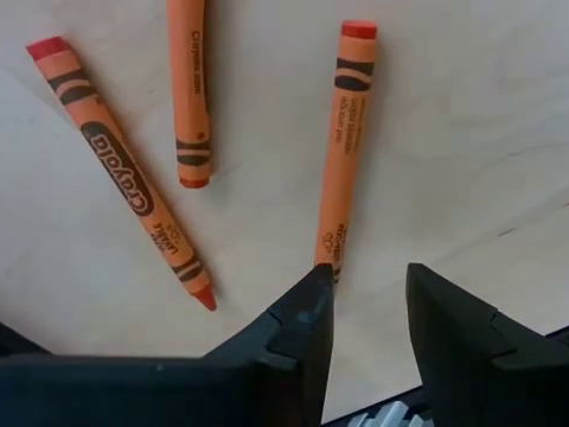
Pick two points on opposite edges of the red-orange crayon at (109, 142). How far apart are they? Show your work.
Physical size: about 9.0 cm
Opposite edges: (42, 40), (215, 302)
Size in pixels = sqrt((215 - 42)^2 + (302 - 40)^2) = 314 px
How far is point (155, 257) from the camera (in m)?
0.13
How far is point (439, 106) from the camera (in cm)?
9.6
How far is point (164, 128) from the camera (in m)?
0.11
